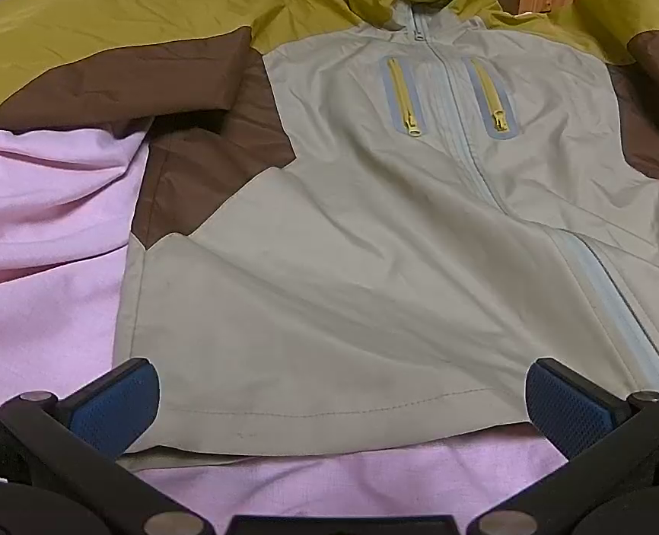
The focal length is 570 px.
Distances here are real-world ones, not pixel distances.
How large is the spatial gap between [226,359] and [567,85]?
0.483 metres

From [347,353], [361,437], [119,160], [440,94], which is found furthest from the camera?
[440,94]

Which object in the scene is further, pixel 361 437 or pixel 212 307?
pixel 212 307

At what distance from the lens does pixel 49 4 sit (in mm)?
434

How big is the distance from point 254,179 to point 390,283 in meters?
0.138

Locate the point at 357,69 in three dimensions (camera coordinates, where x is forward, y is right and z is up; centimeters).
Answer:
(59.1, 2.9, 21.1)

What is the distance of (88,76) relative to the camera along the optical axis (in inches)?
15.93

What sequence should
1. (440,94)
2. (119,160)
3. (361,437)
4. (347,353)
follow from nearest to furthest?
1. (361,437)
2. (347,353)
3. (119,160)
4. (440,94)

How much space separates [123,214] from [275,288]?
117 mm

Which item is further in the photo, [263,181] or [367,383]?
[263,181]

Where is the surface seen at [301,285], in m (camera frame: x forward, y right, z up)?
(0.346, -0.017, -0.011)

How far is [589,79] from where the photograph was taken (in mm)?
582

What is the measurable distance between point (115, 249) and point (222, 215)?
8.0 centimetres

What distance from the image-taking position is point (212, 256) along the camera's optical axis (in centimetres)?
35.1

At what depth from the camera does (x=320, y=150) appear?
478 millimetres

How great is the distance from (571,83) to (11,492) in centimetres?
64.1

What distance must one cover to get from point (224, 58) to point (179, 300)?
264 millimetres

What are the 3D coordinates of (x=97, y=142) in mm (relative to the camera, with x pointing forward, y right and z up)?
(379, -166, 86)

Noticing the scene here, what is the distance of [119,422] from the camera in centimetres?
11.7

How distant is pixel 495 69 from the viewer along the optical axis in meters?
0.609

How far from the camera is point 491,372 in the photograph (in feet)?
0.955

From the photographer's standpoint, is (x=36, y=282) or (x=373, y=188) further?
(x=373, y=188)

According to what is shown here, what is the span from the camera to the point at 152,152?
42.3 cm
